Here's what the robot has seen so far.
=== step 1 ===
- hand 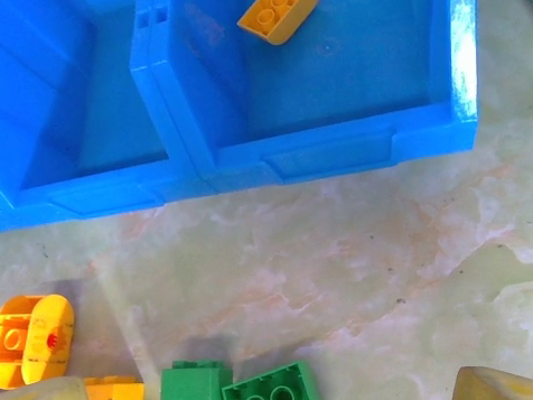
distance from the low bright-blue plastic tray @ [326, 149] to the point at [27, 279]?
Somewhere around 264mm.
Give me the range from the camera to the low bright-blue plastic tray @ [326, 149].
The camera is 243mm from the low bright-blue plastic tray @ [326, 149].
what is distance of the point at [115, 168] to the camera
Somewhere near 352mm.
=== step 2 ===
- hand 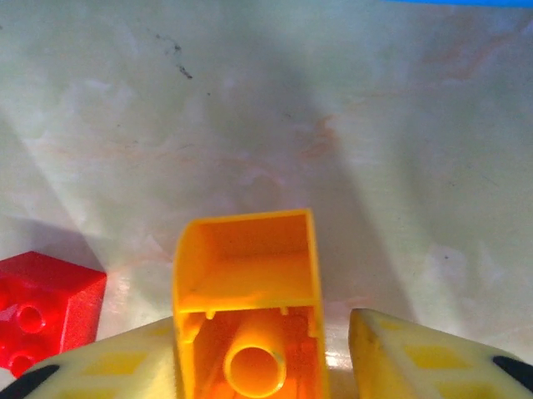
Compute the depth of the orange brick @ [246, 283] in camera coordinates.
75mm or so.
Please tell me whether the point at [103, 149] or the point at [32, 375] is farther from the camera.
Farther: the point at [103, 149]
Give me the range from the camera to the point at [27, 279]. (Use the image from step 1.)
Maybe 344mm.
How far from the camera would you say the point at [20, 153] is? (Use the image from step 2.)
The camera is 114mm from the point at [20, 153].
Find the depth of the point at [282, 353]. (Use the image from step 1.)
Approximately 258mm.
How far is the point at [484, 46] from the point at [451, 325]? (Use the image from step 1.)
I get 182mm.
